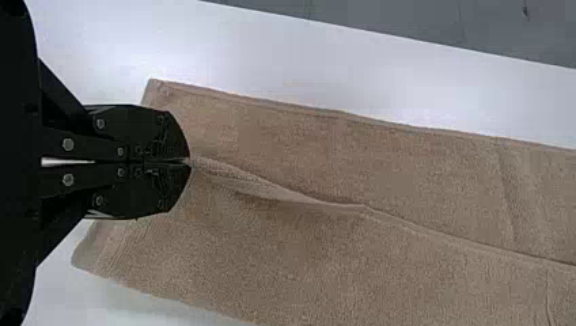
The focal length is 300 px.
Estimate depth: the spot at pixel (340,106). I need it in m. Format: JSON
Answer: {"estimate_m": 0.317}
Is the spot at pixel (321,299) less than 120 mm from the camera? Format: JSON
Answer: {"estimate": false}
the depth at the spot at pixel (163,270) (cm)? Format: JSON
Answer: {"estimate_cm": 24.1}
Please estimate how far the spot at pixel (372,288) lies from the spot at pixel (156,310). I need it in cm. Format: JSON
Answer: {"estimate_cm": 18.0}
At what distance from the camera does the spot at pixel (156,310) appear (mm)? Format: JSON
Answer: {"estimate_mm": 231}
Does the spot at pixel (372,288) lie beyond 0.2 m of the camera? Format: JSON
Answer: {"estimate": true}
